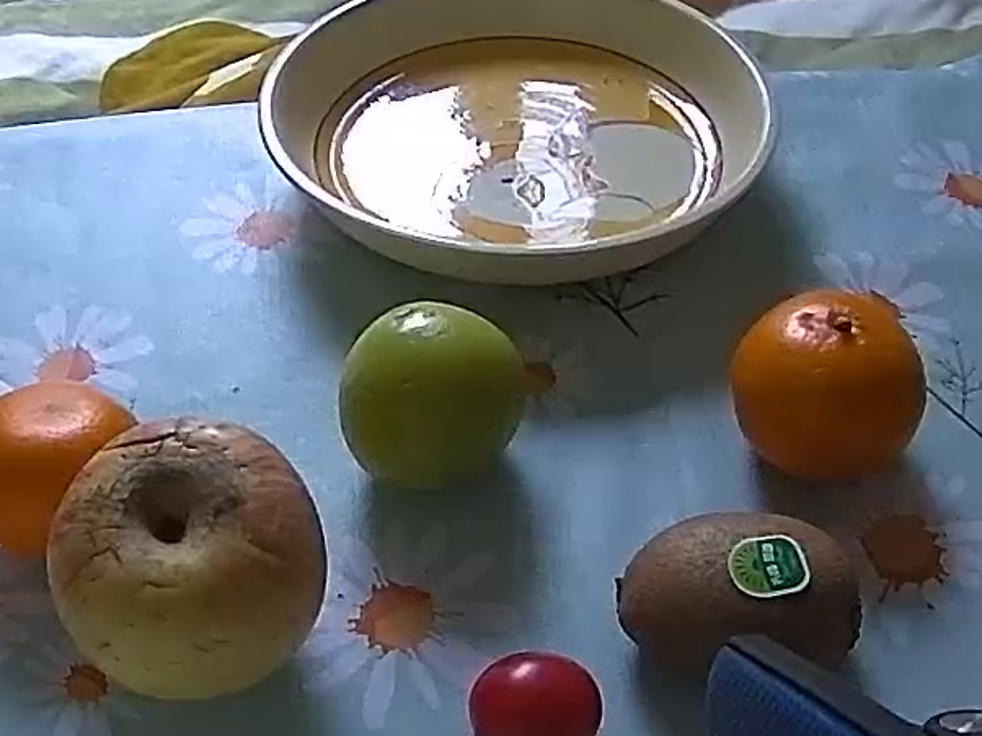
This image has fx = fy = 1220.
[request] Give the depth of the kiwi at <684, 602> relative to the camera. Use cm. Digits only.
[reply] 29.6
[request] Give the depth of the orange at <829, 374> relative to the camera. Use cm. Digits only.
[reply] 32.6
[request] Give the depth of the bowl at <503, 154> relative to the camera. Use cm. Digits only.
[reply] 47.0
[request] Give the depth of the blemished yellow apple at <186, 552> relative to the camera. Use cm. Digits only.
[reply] 28.8
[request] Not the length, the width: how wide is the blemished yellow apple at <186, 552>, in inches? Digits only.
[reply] 2.7
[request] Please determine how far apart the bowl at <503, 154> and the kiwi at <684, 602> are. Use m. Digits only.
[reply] 0.227
